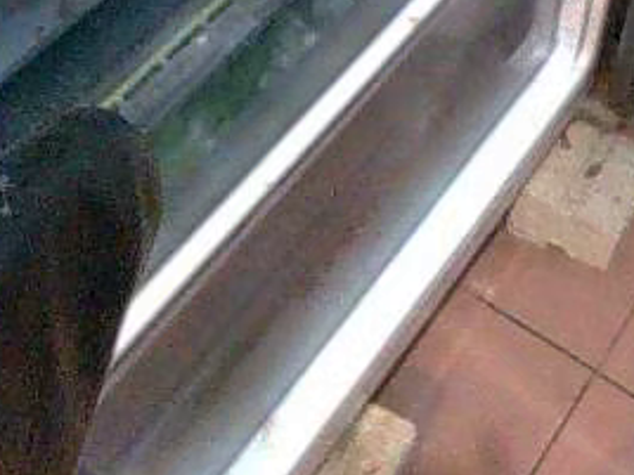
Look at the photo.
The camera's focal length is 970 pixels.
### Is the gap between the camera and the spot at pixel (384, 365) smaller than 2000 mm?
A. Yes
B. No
A

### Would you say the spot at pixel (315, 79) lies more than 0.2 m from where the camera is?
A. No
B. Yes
B

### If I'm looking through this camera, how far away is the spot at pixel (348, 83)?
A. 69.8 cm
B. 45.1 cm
B

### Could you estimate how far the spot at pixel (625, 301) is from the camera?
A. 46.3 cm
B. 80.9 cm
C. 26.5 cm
B

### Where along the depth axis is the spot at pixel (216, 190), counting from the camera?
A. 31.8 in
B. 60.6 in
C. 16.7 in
C

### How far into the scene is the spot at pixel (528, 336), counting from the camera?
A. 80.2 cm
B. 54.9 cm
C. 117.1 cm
A

